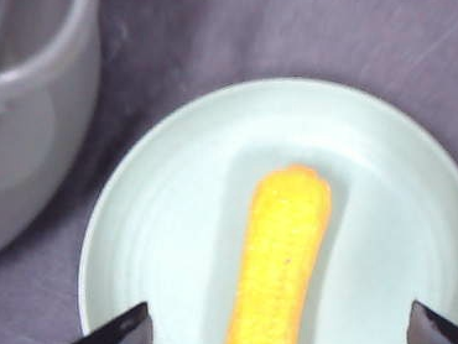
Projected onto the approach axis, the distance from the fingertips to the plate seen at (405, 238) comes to 0.153m.
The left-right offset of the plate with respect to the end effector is 0.065m to the right.
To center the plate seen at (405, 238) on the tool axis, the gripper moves 0.065m to the right and 0.048m down.
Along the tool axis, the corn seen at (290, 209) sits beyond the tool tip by 0.129m.
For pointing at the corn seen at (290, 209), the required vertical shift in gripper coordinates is down.
